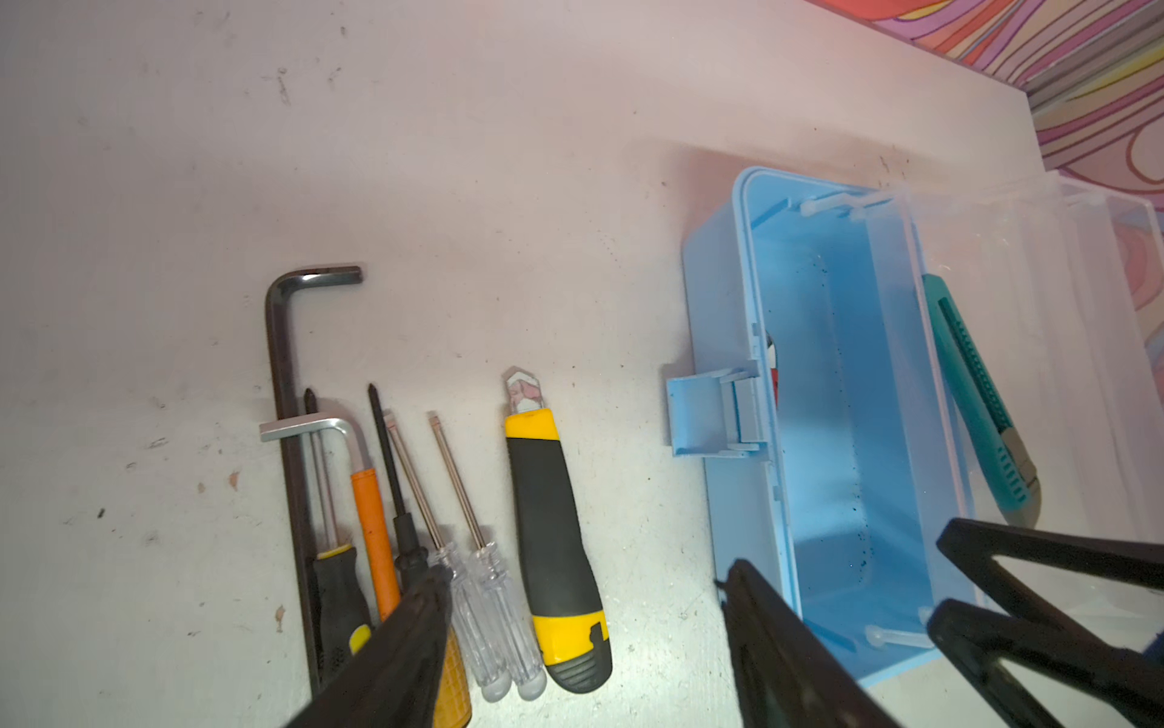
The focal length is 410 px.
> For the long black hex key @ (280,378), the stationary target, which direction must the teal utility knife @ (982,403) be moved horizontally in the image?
Left
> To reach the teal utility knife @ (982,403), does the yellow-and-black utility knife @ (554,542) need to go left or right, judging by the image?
Right
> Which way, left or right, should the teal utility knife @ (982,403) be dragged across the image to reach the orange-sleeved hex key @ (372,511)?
Left
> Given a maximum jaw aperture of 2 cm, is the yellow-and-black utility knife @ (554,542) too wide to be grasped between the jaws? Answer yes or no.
Yes
